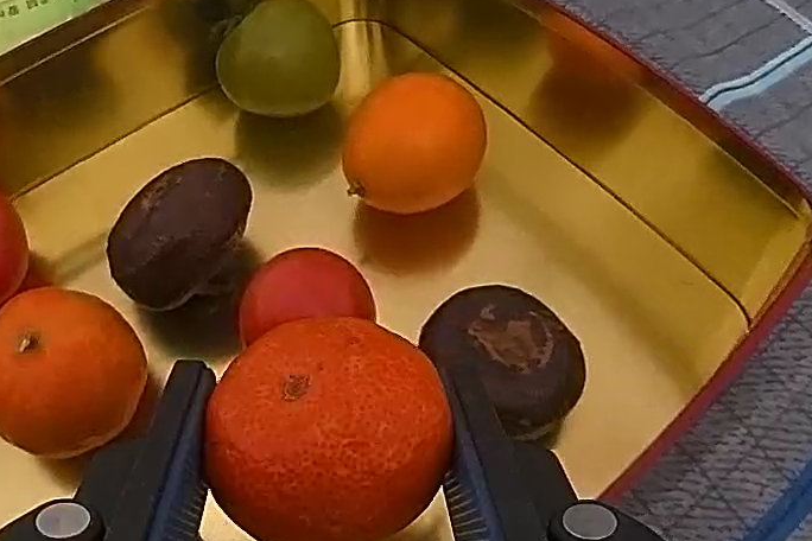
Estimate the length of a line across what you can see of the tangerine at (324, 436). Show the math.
Actual size ≈ 3.6 cm
Endpoints: (205, 436), (451, 436)
Size in the image = 451 - 205 = 246 px
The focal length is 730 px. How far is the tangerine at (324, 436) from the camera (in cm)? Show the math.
Distance from the camera = focal length × actual size / size in the image = 730 × 3.6 / 246 = 10.7 cm
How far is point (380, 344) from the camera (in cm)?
10.8
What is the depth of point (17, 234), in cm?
18.5
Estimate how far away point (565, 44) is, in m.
0.182
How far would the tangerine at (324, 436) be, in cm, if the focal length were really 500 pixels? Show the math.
Distance from the camera = focal length × actual size / size in the image = 500 × 3.6 / 246 = 7.3 cm
